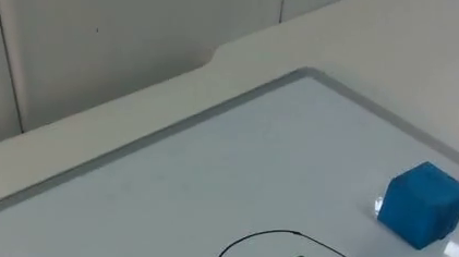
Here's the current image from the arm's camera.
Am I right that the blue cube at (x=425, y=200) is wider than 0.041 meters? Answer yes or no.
Yes.
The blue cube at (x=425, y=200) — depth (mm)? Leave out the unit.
571
